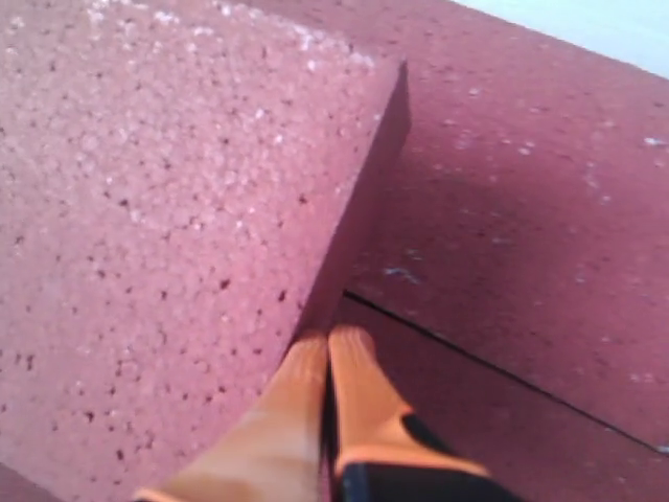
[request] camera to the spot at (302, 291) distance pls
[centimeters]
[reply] about 11 cm
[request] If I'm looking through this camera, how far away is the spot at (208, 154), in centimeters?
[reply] about 11 cm
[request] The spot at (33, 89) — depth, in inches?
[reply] about 5 in
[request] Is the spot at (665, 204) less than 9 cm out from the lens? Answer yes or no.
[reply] no
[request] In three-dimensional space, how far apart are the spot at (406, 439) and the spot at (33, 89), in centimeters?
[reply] about 11 cm
